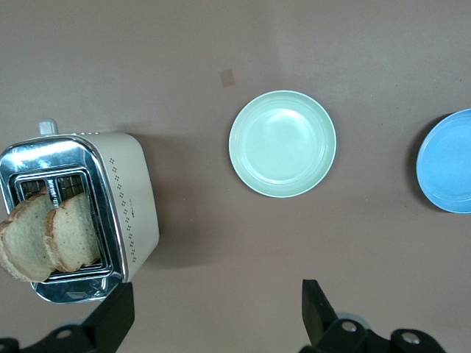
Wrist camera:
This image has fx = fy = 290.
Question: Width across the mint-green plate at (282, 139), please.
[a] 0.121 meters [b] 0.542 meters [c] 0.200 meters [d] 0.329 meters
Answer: c

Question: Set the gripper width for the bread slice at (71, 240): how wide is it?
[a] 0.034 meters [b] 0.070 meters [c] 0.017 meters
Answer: b

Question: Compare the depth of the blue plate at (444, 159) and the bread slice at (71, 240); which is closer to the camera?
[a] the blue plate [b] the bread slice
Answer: b

